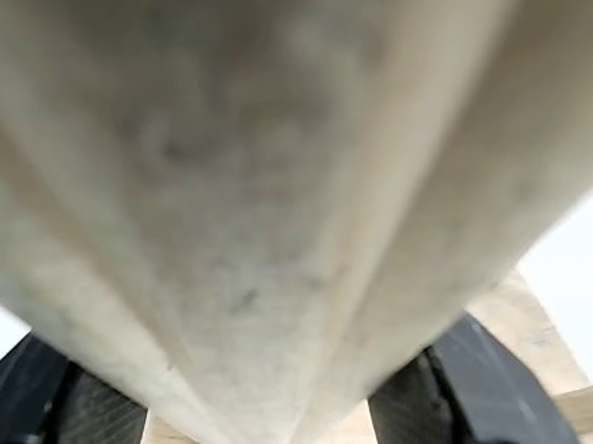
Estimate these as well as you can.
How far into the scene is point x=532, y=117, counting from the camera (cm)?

Close to 3.8cm.

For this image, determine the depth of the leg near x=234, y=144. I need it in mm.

Close to 36mm.

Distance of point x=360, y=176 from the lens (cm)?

Approximately 4.0cm.

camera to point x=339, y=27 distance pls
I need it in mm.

Maybe 31mm.

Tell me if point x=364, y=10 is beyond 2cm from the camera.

Yes

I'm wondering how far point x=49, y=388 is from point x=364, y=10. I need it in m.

Roughly 0.061m.

